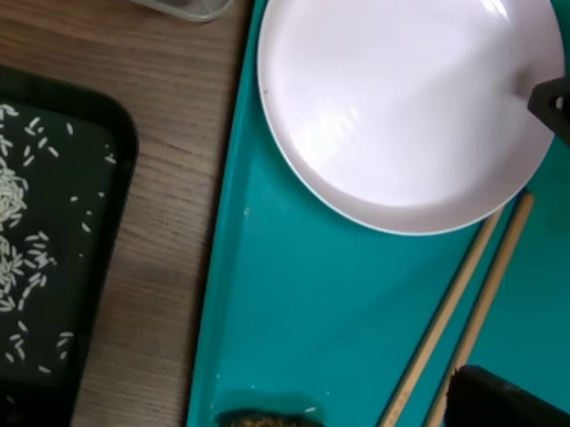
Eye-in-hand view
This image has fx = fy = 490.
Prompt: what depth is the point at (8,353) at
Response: Roughly 24.4 cm.

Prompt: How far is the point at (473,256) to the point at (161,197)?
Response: About 19.5 cm.

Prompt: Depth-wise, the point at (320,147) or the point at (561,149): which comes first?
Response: The point at (320,147) sits closer.

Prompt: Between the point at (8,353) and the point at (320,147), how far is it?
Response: Close to 20.7 cm.

